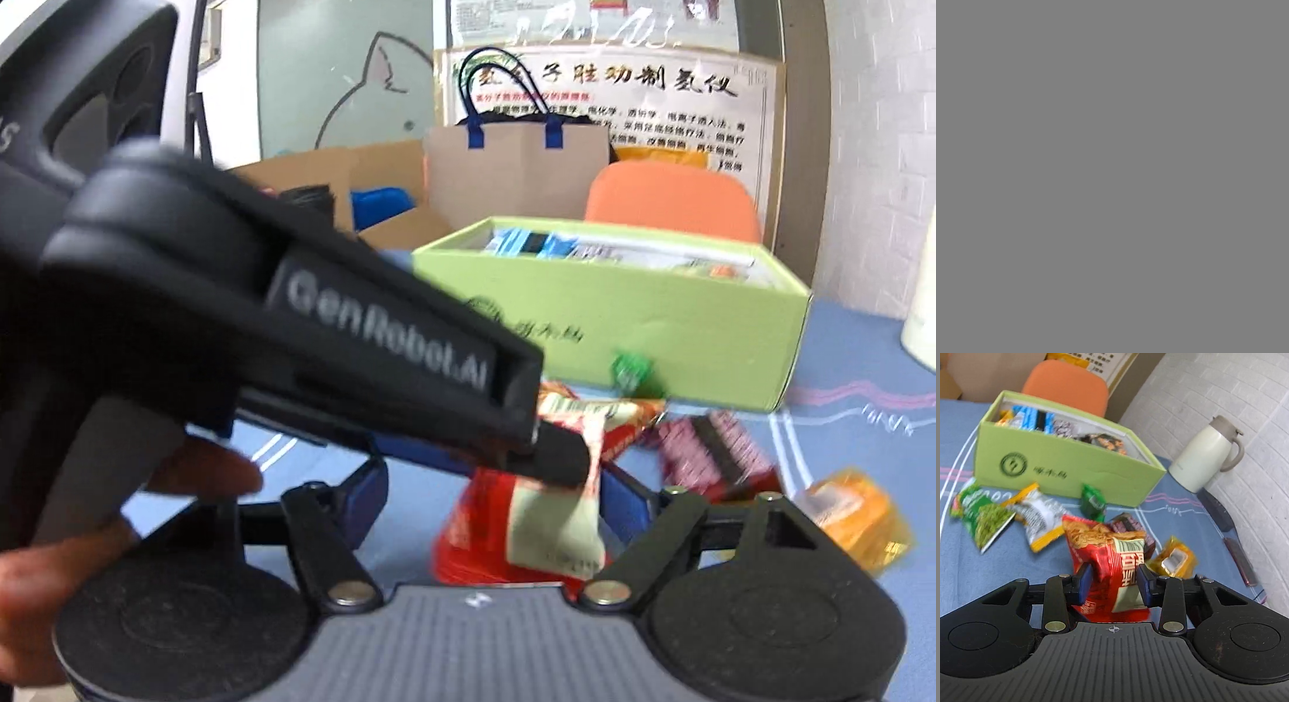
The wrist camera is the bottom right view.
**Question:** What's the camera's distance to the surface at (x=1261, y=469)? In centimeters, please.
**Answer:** about 47.9 centimeters

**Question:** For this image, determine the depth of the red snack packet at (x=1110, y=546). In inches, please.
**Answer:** about 5.9 inches

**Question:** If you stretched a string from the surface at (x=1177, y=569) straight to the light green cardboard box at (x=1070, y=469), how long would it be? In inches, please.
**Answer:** about 7.7 inches

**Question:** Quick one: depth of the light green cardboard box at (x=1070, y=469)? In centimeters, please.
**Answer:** about 25.2 centimeters

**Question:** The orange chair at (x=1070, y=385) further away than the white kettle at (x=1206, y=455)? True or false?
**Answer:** true

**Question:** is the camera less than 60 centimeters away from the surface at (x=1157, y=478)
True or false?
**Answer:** true

